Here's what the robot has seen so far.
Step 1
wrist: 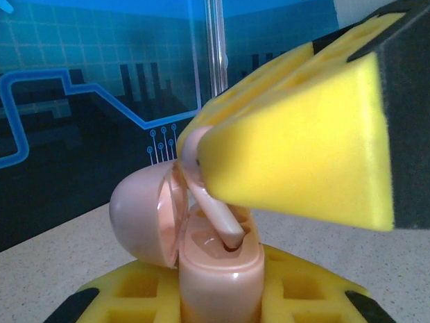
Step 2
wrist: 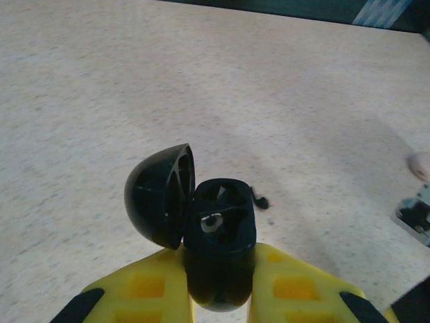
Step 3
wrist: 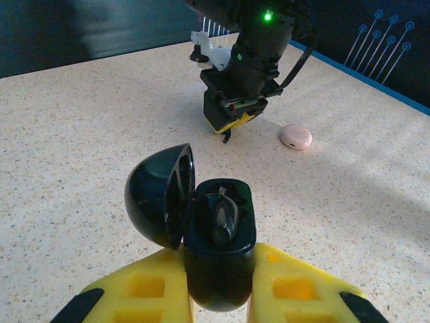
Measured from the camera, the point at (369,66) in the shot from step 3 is 27 inches away.
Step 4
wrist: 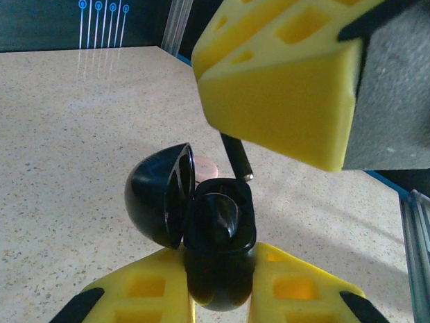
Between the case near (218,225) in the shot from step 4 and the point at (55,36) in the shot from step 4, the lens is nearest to the case near (218,225) in the shot from step 4.
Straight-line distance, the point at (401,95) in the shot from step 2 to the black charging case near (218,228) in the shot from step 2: 24 inches.
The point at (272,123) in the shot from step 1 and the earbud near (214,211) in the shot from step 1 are 1 inch apart.
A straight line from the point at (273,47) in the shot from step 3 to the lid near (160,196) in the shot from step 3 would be 11 inches long.
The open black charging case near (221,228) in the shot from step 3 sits 3 inches from the camera.
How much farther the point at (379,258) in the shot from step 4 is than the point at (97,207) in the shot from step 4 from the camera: 4 inches.
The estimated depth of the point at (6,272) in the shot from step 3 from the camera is 10 inches.
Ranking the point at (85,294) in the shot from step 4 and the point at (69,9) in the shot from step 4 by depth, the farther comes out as the point at (69,9) in the shot from step 4.
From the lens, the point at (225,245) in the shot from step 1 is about 3 inches away.
